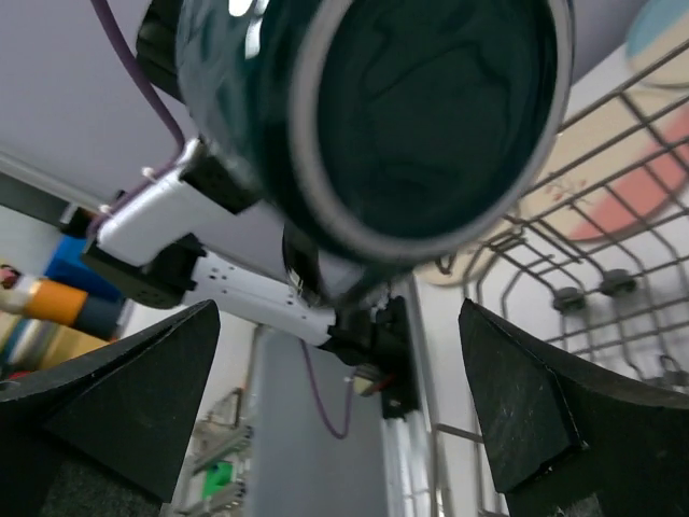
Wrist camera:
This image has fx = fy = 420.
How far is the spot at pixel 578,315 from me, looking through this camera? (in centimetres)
About 46 cm

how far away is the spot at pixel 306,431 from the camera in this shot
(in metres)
About 0.79 m

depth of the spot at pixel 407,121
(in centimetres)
About 9 cm

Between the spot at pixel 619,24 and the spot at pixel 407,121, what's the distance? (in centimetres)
About 70 cm

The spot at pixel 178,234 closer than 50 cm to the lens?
Yes

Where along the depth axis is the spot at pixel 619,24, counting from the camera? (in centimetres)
About 60 cm

